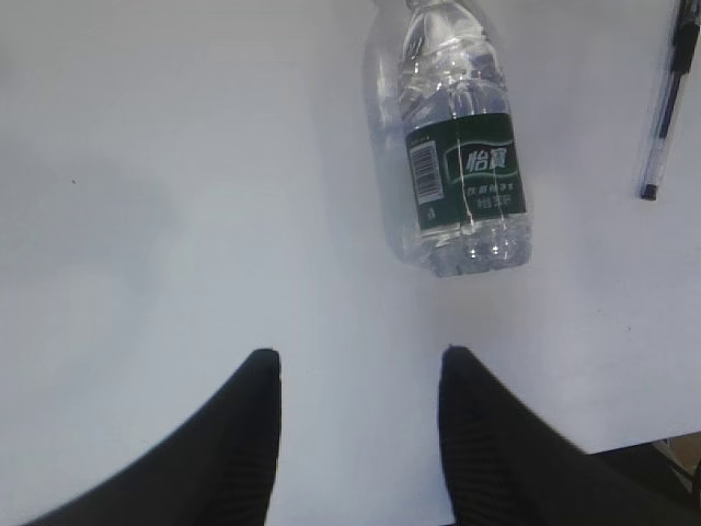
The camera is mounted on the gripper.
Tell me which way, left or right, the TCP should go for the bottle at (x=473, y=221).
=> right
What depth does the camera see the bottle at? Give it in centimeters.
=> 27.9 cm
